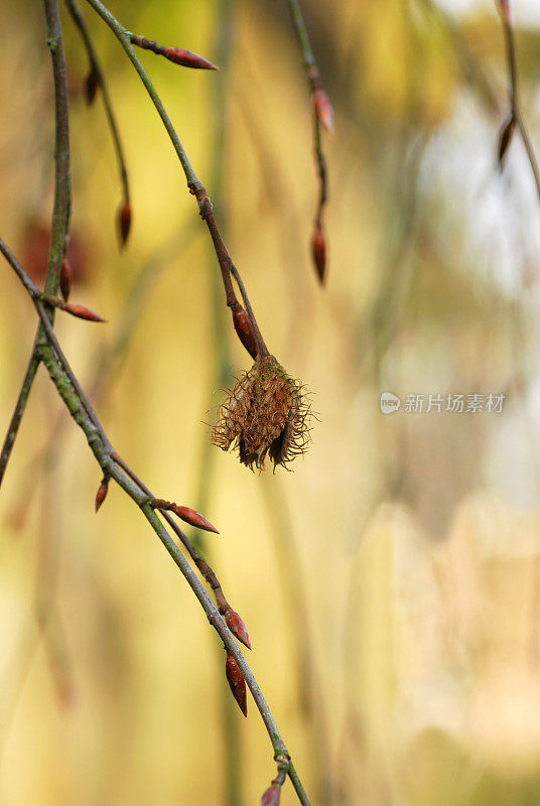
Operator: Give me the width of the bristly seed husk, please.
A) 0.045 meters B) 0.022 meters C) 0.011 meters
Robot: B)
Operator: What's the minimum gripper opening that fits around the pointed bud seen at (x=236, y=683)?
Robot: 0.003 meters
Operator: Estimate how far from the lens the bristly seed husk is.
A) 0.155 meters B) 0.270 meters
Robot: B)
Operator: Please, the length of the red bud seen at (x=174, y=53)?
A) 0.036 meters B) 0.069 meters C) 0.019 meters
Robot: C)
